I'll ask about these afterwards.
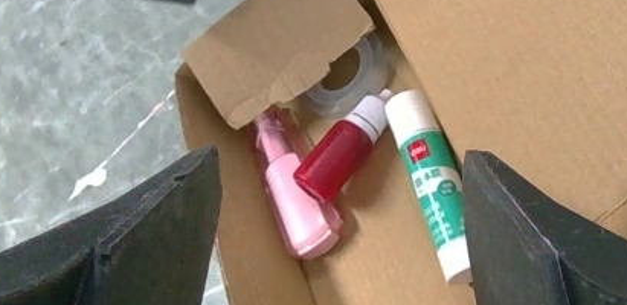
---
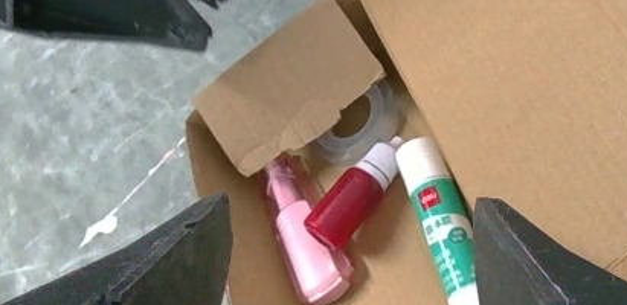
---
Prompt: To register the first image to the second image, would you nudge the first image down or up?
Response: Down

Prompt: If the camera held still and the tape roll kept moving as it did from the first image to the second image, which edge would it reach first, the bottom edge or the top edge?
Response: The bottom edge

